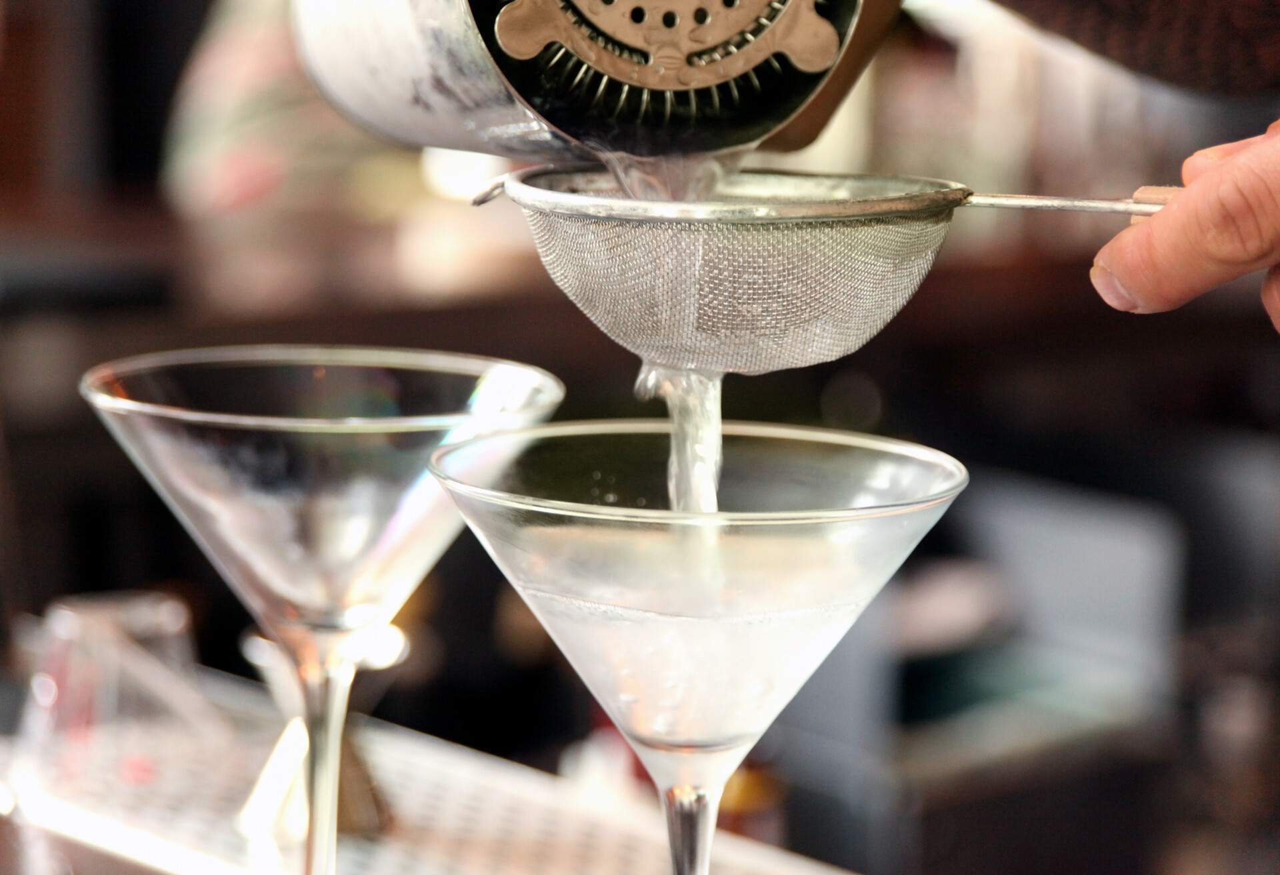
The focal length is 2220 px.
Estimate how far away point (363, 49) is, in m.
0.437
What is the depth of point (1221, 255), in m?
0.384
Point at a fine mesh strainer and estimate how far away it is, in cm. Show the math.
Location: (748, 260)
Edges: (548, 265), (1157, 209)
Span in pixels = sqrt((1157 - 548)**2 + (265 - 209)**2) = 612 px
True span ~ 11.5 cm
Depth = focal length * true span / span in pixels = 2220 * 11.5 / 612 = 41.7 cm
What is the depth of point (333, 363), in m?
0.535
